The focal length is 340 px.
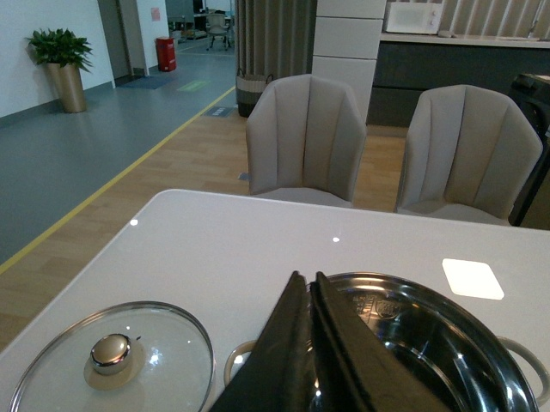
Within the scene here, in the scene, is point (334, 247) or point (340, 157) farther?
point (340, 157)

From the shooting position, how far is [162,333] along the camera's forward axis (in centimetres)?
50.7

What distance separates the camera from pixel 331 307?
8.4 cm

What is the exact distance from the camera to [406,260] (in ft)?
2.20

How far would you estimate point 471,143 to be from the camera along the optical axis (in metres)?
1.32

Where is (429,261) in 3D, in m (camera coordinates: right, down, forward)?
(0.304, 0.099, 0.670)

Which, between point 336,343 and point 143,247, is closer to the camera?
point 336,343

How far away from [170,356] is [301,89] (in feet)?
3.87

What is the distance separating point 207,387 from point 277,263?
10.56 inches

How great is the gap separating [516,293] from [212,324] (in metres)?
0.53

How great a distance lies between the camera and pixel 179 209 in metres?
0.81

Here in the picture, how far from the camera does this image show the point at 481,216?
1.35m

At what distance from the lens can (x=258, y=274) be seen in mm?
626

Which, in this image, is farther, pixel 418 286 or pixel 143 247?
pixel 143 247

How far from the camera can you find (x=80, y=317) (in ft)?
1.75

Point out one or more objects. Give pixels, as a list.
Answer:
- glass lid (164, 343)

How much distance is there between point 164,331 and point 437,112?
122.6 cm

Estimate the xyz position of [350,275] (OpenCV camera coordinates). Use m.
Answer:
(0.091, 0.077, 0.411)
